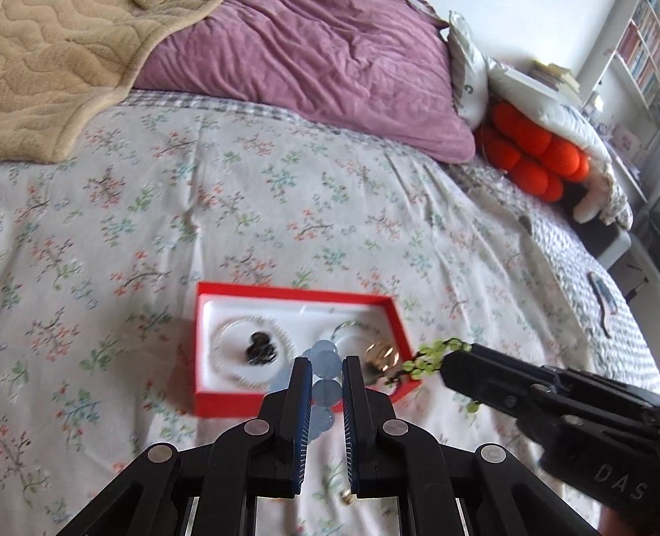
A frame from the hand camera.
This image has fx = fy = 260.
Input: Estimate the distance between the camera and the spot at pixel (168, 251).
Output: ~294 millimeters
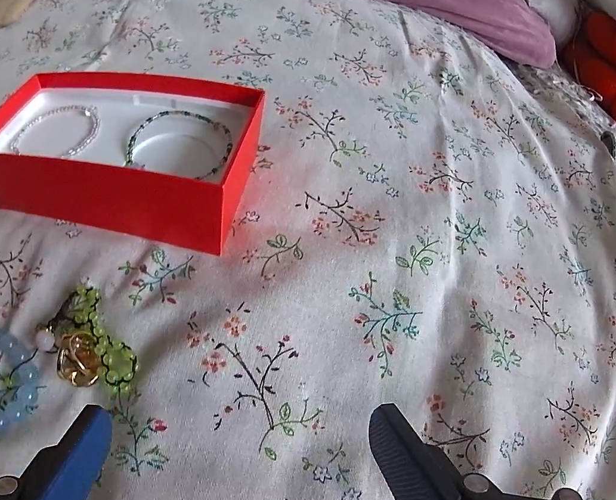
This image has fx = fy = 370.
Input: Estimate the distance between the camera and the spot at pixel (207, 166).
Output: ~202 millimeters
